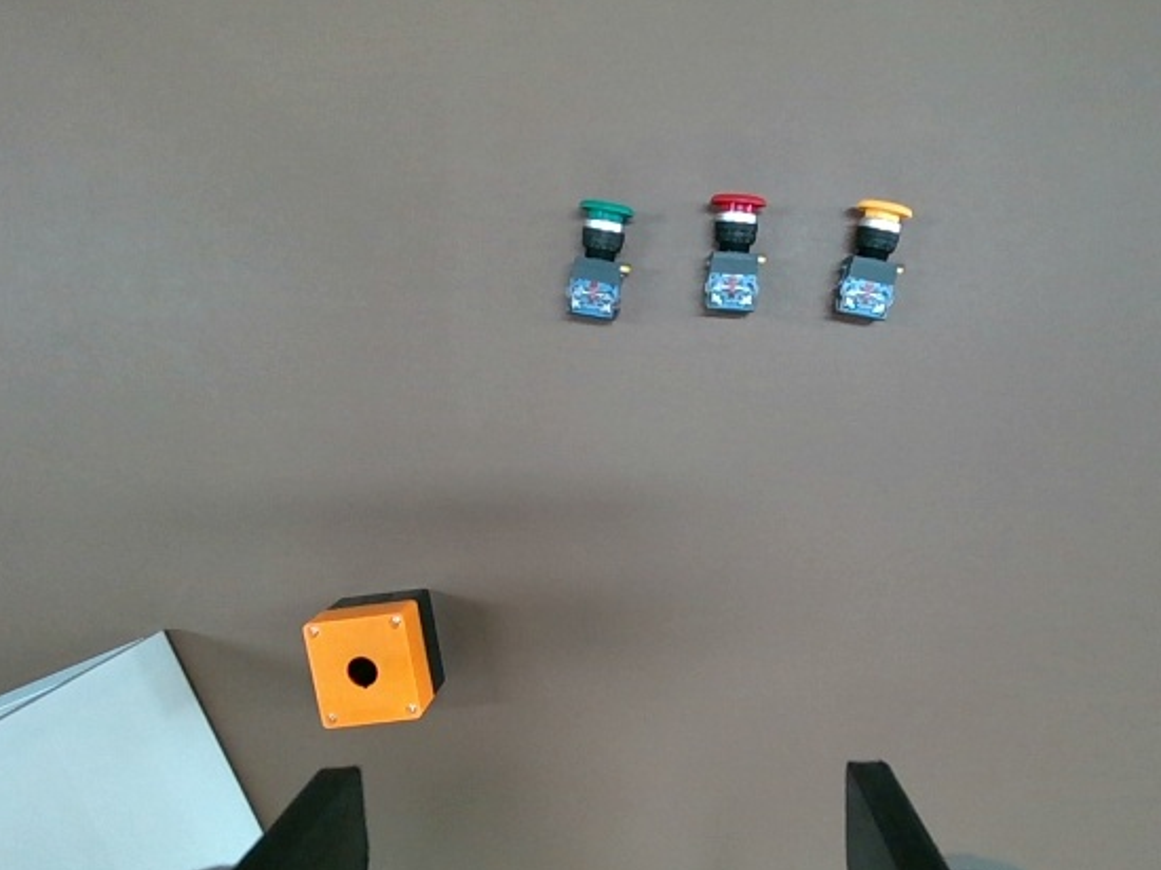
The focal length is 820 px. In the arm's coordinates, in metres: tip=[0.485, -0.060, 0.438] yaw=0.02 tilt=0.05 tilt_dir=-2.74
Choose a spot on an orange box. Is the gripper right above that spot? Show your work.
Orange box: at (374, 662)
Going straight down, the gripper lands at: (666, 479)
Offset right in the image ≈ -0.202 m
Offset up in the image ≈ -0.116 m
Image right, in the arm's axes = (cos(yaw), sin(yaw)) = (cos(0.02), sin(0.02)) = (1.000, 0.020)
Image up, in the arm's axes = (-sin(yaw), cos(yaw)) = (-0.020, 1.000)
Move = offset right · image right + offset up · image up = -0.202 · (1.000, 0.020) + (-0.116) · (-0.020, 1.000) = (-0.200, -0.120) m
New position = tip + move = (0.485, -0.060) + (-0.200, -0.120) = (0.285, -0.180) m
Length of the move = √((-0.200)² + (-0.120)²) = 0.233 m
Lined up (within 0.02 m)? 0.233 ≥ 0.02, so no
